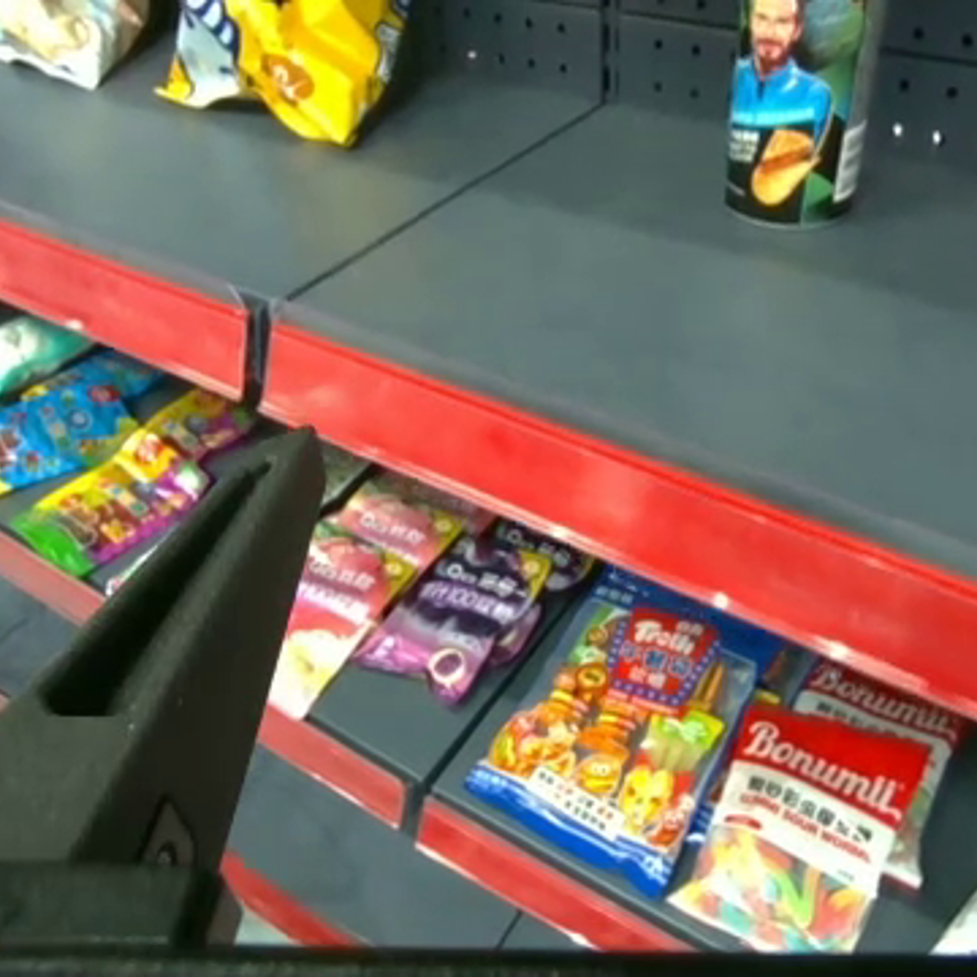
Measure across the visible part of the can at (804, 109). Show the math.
Physical span ≈ 6.0 cm
Edge pixels: (730, 101), (865, 117)
Span in pixels = sqrt((865 - 730)^2 + (117 - 101)^2) = 136 px
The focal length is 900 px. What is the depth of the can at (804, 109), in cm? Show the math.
Distance from the camera = focal length * physical span / span in pixels = 900 * 6.0 / 136 = 39.7 cm
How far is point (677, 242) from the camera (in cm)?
42.0
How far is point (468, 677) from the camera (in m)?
0.73
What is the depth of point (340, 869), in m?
1.03
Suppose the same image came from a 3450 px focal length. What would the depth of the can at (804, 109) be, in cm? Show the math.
Distance from the camera = focal length * physical span / span in pixels = 3450 * 6.0 / 136 = 152.2 cm
